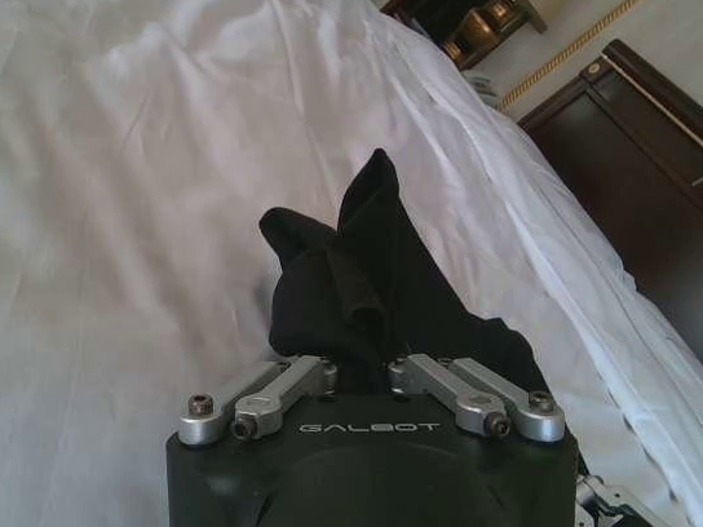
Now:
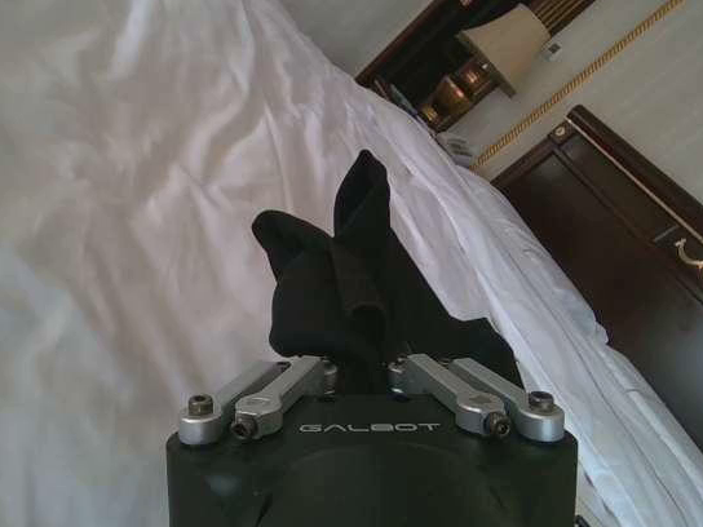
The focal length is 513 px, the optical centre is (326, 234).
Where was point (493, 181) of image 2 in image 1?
[519, 122]
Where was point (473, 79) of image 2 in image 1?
[501, 12]
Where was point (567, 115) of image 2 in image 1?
[603, 51]
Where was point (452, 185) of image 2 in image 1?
[480, 114]
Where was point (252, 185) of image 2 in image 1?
[252, 63]
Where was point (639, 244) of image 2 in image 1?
[675, 189]
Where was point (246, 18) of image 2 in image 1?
out of view
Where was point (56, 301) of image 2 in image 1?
out of view
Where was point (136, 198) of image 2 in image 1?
[93, 42]
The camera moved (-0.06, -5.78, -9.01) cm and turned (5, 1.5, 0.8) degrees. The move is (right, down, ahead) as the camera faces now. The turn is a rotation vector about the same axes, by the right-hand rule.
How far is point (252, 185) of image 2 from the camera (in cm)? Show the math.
Same point in image 1: (252, 63)
Lens distortion: small
With the camera's turn undone = (252, 63) rotated by (-5, -1.5, -0.8) degrees = (238, 112)
Shift in y = 112 - 185 = -73 px
Pixels from centre = 112 - 234 = -122 px
Depth = (focal length * move down - pixels from centre * move ahead) / shift = (513 * (-5.78) - (-122) * (-9.01)) / (-73) = (-2965.14 - 1099.22) / (-73) = -4064.36 / (-73) = 55.7 cm
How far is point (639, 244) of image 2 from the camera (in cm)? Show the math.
Same point in image 1: (675, 189)
Lens distortion: small
With the camera's turn undone = (675, 189) rotated by (-5, -1.5, -0.8) degrees = (654, 230)
Shift in x = 654 - 639 = 15 px
Pixels from centre = 654 - 326 = 328 px
Depth = (focal length * move right - pixels from centre * move ahead) / shift = (513 * (-0.06) - 328 * (-9.01)) / 15 = (-30.78 - (-2955.28)) / 15 = 2924.5 / 15 = 195.0 cm
